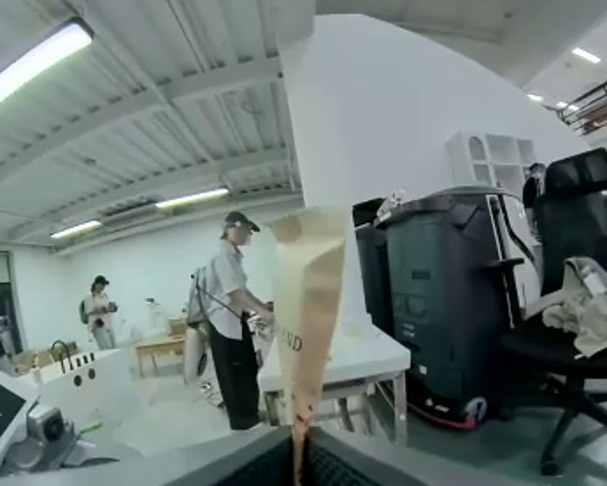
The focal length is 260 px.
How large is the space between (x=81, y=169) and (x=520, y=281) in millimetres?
4442

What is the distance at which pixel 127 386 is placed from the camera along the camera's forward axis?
2394 mm

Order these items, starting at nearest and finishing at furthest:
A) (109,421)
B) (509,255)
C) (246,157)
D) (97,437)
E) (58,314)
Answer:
(509,255)
(97,437)
(109,421)
(246,157)
(58,314)

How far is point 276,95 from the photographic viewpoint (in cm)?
264.9

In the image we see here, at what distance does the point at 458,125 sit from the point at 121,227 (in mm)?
5467

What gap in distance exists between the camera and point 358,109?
243.7 centimetres

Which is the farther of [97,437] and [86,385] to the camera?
[86,385]

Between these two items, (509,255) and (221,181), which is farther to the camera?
(221,181)

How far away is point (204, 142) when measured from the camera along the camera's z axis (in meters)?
3.290

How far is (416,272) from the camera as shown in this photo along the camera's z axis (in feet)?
3.764

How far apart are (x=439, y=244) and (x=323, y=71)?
141.3cm

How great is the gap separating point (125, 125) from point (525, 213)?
3.420m

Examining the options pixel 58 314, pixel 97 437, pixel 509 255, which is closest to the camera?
pixel 509 255

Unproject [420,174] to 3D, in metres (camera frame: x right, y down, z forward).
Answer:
(1.072, -0.664, 2.395)

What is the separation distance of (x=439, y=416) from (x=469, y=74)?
3438 millimetres

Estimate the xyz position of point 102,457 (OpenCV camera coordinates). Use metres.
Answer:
(-0.147, 0.144, 0.123)

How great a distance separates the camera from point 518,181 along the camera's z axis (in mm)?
2271

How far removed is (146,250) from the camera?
15.461 ft

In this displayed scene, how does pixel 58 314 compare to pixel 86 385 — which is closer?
pixel 86 385

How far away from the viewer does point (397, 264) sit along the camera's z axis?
1316mm

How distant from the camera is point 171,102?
2104 mm

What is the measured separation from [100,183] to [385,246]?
159.13 inches

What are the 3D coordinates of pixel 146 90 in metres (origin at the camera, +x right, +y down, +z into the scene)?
(-1.355, -1.401, 2.091)
